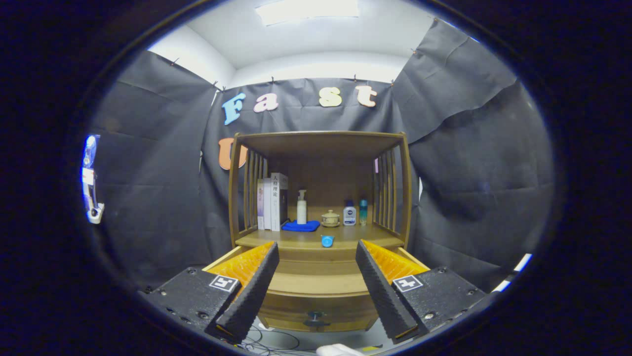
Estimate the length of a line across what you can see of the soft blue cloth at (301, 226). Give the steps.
True span ≈ 15.2 cm
Opposite edges: (282, 226), (318, 226)
Apparent span = 318 - 282 = 36 px
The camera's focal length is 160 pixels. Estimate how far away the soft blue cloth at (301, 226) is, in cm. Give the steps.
Depth = focal length * true span / apparent span = 160 * 15.2 / 36 = 67.6 cm
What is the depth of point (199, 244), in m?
0.823
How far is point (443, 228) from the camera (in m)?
0.668
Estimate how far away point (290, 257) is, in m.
0.408
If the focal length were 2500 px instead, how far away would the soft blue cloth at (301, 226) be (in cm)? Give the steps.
Depth = focal length * true span / apparent span = 2500 * 15.2 / 36 = 1055.6 cm
